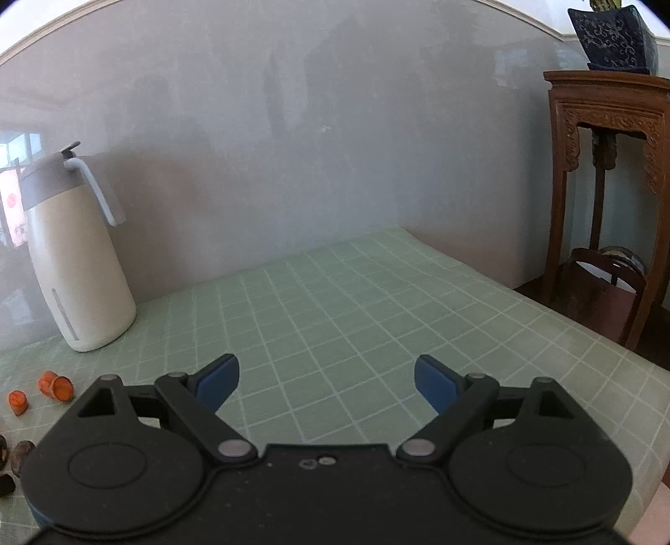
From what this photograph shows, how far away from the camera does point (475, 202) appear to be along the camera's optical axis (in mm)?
611

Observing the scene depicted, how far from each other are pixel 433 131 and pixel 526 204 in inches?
14.12

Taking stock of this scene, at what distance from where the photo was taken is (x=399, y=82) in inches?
18.23

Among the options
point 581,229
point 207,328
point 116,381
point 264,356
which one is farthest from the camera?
point 581,229

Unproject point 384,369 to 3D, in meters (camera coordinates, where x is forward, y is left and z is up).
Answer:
(0.245, -0.044, -0.067)

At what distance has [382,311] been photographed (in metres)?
0.324

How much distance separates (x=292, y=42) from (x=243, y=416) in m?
0.511

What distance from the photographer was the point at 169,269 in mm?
447

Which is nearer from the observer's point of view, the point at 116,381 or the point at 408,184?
the point at 116,381

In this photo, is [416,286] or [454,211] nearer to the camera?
[416,286]

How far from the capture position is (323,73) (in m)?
0.419

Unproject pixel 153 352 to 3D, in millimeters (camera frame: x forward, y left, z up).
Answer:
(309, 200, -75)

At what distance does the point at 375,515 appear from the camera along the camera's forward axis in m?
0.040

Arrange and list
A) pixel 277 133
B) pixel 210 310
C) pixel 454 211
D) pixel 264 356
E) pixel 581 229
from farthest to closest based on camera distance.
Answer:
pixel 581 229, pixel 454 211, pixel 277 133, pixel 210 310, pixel 264 356

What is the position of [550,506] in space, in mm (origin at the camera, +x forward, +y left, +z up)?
(33, -38, -38)

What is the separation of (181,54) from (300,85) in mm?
198

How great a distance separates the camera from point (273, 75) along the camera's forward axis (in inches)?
15.56

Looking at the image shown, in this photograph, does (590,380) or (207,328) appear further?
(207,328)

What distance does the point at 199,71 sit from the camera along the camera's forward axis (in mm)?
355

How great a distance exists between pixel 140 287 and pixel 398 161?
0.488 metres

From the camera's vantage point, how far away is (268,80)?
396 mm

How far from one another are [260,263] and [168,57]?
14.68 inches

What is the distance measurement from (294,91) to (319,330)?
36.5 cm
